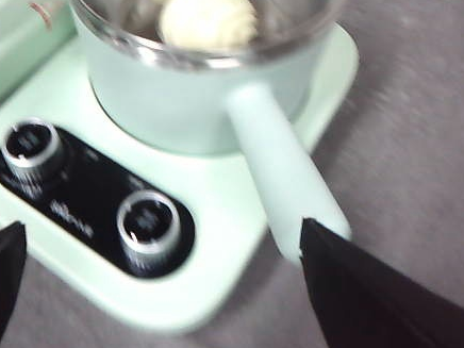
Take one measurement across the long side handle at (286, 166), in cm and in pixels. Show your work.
True size ≈ 2.7 cm
Endpoints: (255, 182), (308, 156)
Apparent size = sqrt((308 - 255)^2 + (182 - 156)^2) = 59 px
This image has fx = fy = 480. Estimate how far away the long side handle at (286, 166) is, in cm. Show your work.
Depth = focal length * true size / apparent size = 480 * 2.7 / 59 = 22.0 cm
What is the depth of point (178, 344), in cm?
28.6
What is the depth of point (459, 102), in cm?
38.6
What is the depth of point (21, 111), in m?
0.32
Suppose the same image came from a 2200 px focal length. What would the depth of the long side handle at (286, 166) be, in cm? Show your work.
Depth = focal length * true size / apparent size = 2200 * 2.7 / 59 = 100.7 cm
